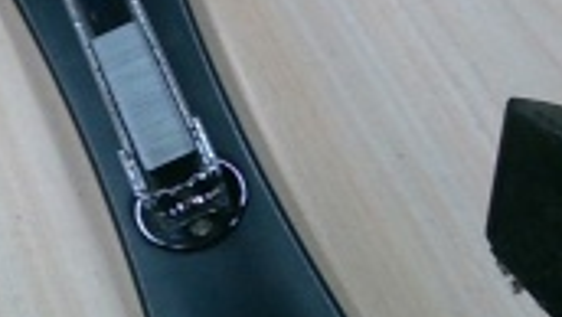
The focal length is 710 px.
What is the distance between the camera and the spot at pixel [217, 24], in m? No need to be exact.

0.20

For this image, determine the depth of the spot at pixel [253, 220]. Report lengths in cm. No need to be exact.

17

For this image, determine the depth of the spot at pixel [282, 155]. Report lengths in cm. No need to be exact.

20

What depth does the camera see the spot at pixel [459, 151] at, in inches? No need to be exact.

8

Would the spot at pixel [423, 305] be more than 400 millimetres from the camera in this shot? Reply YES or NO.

NO

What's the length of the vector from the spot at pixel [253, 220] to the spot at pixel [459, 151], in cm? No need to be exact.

6

